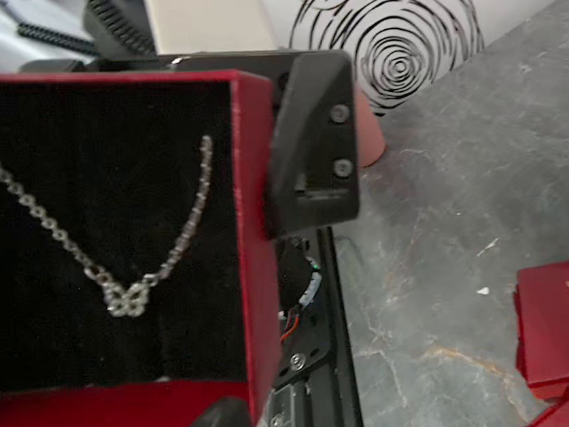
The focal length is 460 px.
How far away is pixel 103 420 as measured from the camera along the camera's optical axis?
134 millimetres

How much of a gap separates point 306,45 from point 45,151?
0.623m

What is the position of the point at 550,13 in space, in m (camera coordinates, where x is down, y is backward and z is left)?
(-0.271, -0.567, -0.381)

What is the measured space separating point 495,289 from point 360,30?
1.501ft

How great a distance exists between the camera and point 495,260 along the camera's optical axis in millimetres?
392

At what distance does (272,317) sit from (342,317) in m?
0.363

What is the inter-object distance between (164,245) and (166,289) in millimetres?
11

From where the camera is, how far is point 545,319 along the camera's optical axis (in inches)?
11.48

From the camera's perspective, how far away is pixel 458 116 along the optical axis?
0.560 m

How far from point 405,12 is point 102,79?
651 millimetres

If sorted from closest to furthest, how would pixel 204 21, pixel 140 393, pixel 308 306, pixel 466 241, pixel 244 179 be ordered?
pixel 244 179 → pixel 140 393 → pixel 204 21 → pixel 466 241 → pixel 308 306

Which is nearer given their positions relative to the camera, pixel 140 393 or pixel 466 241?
pixel 140 393

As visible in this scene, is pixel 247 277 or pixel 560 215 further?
pixel 560 215

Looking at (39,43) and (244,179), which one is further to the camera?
(39,43)

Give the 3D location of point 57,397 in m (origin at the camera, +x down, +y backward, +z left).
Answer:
(0.042, -0.144, 0.054)

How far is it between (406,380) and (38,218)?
325 mm

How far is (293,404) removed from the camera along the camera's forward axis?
45.3cm

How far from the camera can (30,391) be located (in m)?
0.147

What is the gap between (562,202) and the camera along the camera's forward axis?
37.5 centimetres

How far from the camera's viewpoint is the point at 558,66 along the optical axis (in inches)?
19.19

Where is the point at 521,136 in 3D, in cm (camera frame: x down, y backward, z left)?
(-7.8, -45.9, -26.3)

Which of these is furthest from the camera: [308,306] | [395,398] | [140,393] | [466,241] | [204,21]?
[308,306]

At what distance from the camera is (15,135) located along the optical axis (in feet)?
0.416
